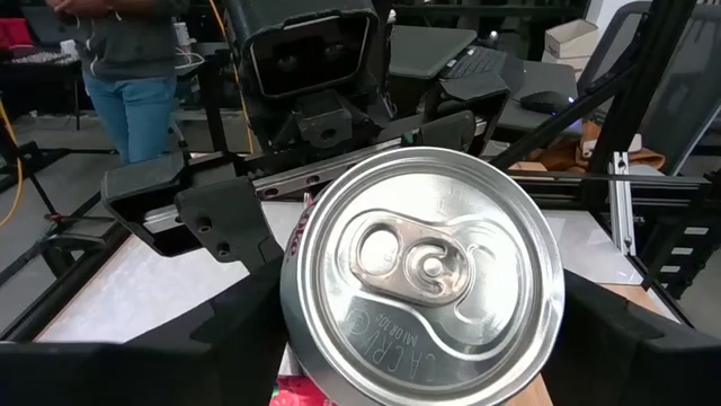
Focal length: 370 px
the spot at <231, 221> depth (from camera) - 14.3 centimetres
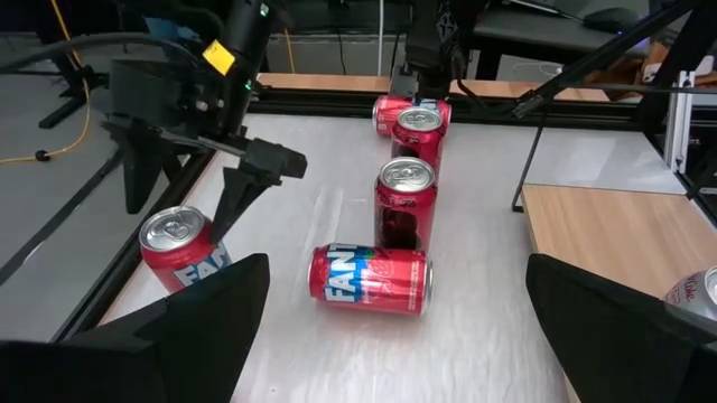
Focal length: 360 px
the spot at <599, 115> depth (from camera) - 63.9 centimetres
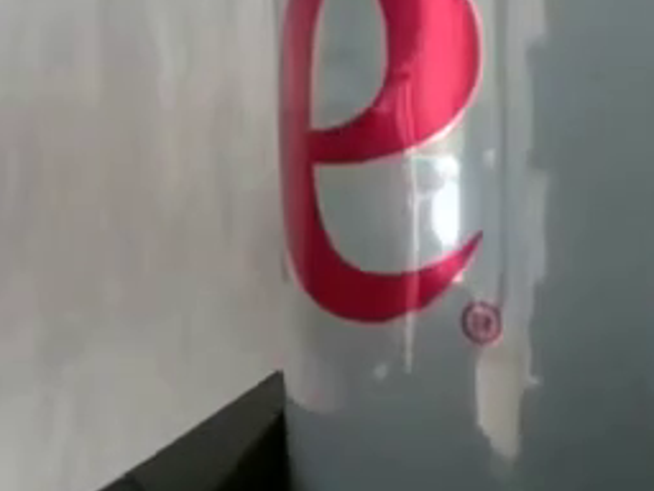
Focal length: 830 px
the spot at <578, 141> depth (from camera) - 5.9 centimetres
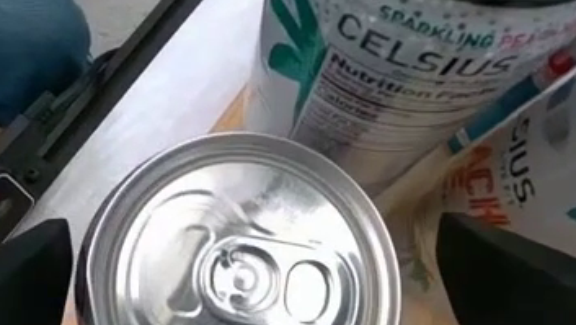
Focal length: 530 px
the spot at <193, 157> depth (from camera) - 9.5 centimetres
